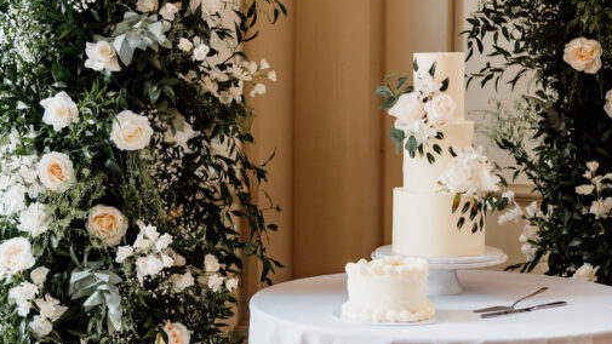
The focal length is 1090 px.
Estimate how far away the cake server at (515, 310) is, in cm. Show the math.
Edge pixels: (478, 314), (566, 302)
Actual span ≈ 19.7 cm
Apparent span = √((566 − 478)² + (314 − 302)²) = 89 px
Depth = focal length × actual span / apparent span = 1090 × 19.7 / 89 = 241.3 cm
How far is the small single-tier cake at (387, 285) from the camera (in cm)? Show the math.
Edge pixels: (341, 309), (434, 309)
Actual span ≈ 19.8 cm
Apparent span = 434 − 341 = 93 px
Depth = focal length × actual span / apparent span = 1090 × 19.8 / 93 = 232.1 cm
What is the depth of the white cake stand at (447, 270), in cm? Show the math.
Edge pixels: (371, 257), (507, 258)
Actual span ≈ 32.5 cm
Apparent span = √((507 − 371)² + (258 − 257)²) = 136 px
Depth = focal length × actual span / apparent span = 1090 × 32.5 / 136 = 260.5 cm
